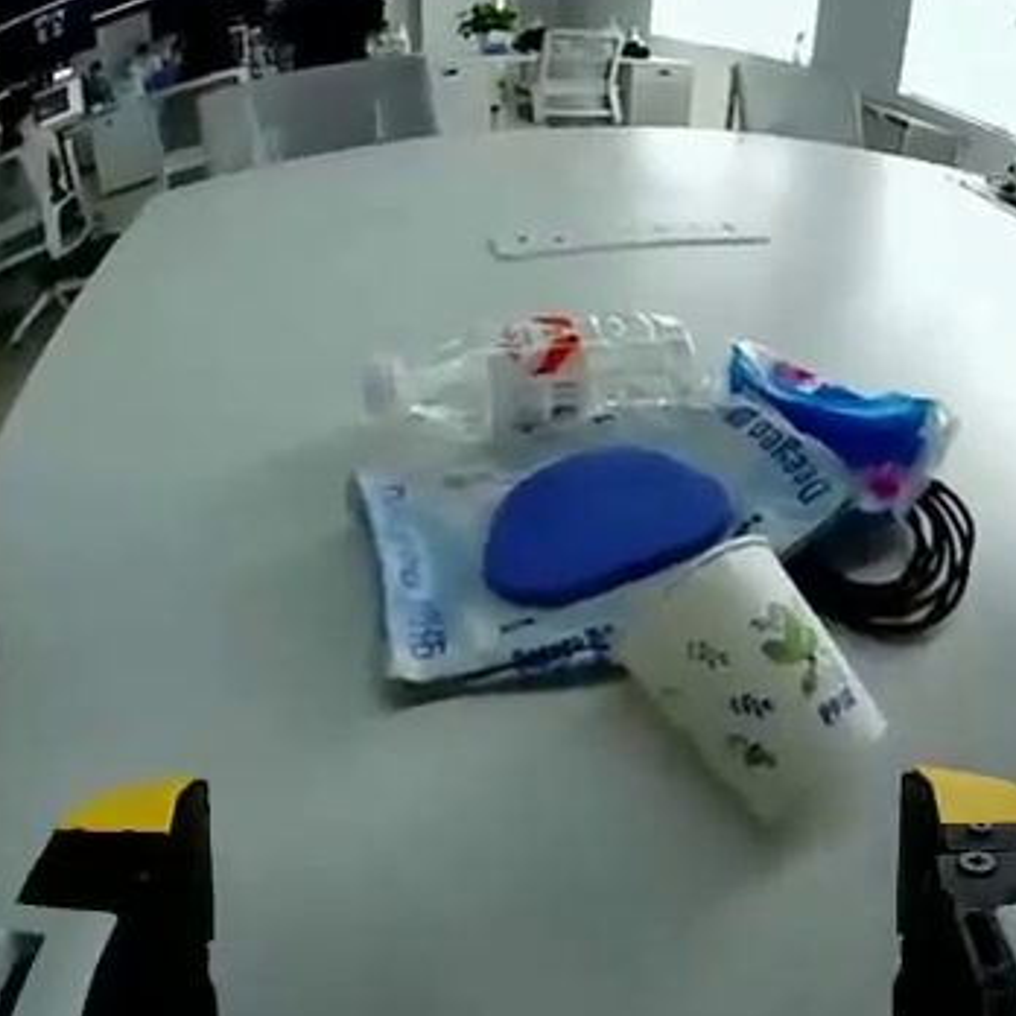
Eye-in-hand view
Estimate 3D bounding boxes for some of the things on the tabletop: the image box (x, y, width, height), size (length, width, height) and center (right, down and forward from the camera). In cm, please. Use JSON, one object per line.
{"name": "white paper cup", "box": [616, 537, 269, 289], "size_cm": [8.0, 5.3, 6.3], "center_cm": [7.5, 6.5, 18.5]}

